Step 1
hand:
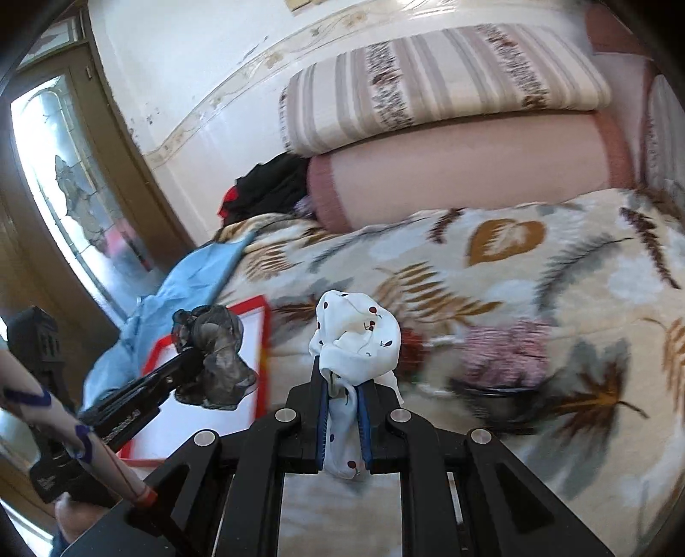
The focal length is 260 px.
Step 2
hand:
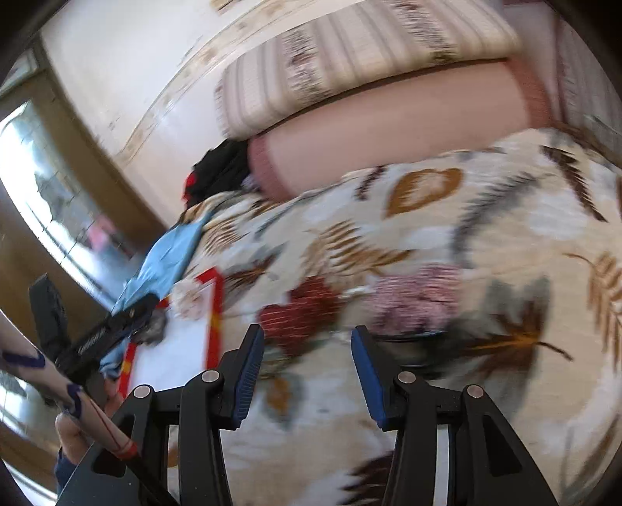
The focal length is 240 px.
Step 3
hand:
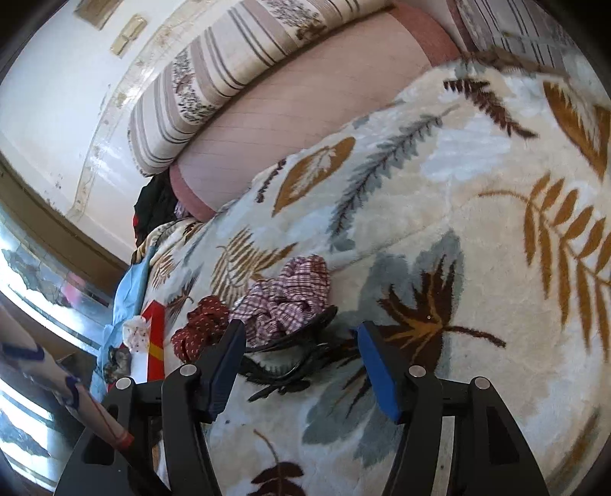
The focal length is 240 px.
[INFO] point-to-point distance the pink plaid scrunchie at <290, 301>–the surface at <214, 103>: 42 centimeters
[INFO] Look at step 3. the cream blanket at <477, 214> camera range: 14 centimeters
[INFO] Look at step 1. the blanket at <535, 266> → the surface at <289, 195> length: 63 centimeters
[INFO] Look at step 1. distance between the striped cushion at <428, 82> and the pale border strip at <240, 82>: 71 centimeters
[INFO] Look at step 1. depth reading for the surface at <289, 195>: 70 centimeters
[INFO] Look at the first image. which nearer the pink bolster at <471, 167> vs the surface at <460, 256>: The surface at <460, 256>
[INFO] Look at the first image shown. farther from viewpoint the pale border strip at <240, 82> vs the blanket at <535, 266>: The pale border strip
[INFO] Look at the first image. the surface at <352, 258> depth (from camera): 45 centimeters
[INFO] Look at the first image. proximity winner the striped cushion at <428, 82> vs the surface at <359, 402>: The surface at <359, 402>
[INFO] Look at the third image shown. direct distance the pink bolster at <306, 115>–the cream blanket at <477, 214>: 39 centimeters
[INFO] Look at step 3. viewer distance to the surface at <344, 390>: 14 centimeters
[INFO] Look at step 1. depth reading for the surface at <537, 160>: 34 centimeters
